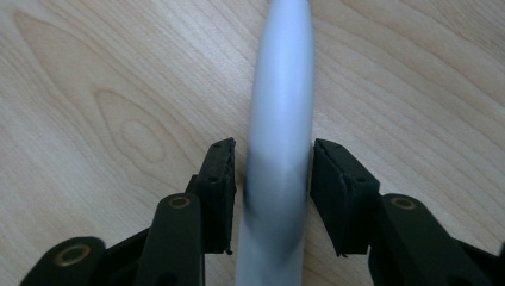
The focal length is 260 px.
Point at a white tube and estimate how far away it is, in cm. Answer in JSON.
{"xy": [272, 224], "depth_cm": 8.5}
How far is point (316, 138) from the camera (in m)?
0.110
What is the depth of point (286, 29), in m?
0.105
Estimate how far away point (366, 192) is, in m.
0.067
